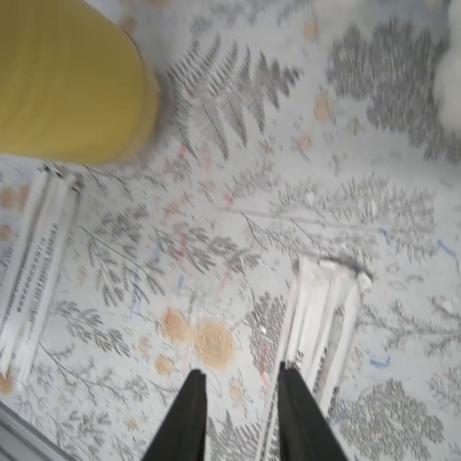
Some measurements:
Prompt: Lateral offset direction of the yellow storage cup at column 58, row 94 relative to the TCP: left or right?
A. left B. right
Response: A

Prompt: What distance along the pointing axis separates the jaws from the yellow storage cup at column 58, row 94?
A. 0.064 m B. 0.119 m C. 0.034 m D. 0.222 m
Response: B

